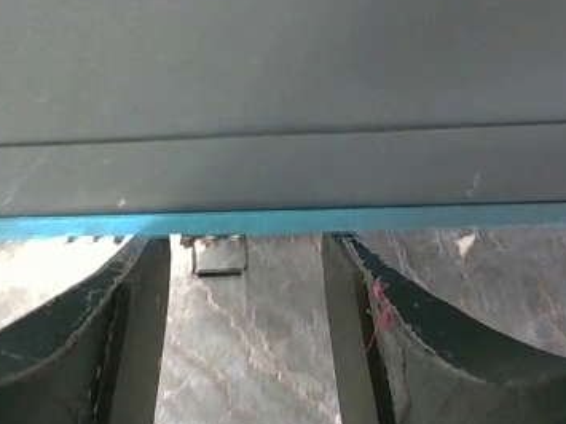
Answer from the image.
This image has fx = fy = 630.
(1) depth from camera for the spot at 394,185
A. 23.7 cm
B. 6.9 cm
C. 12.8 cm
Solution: C. 12.8 cm
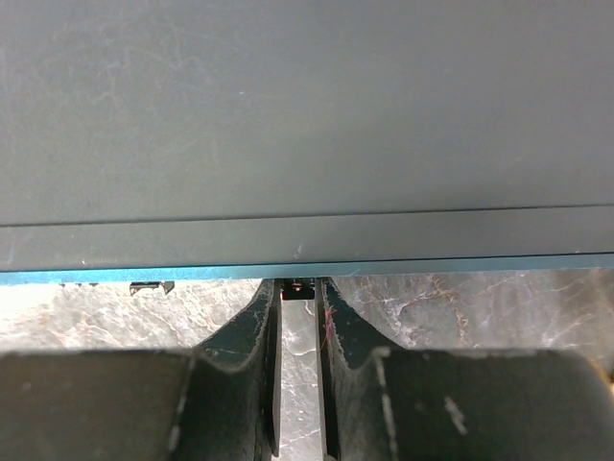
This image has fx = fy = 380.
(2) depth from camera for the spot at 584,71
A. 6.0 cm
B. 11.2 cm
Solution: B. 11.2 cm
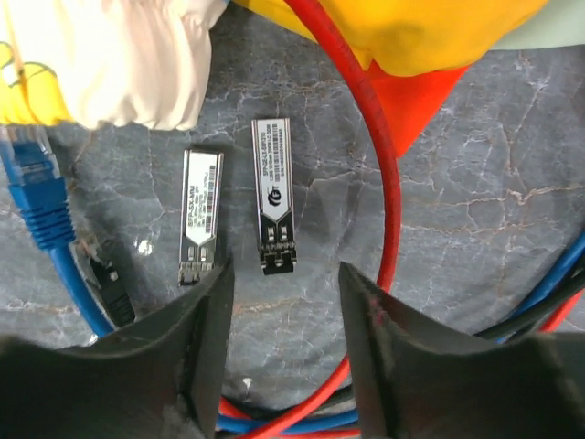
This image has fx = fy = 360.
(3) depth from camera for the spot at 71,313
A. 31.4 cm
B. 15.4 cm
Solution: B. 15.4 cm
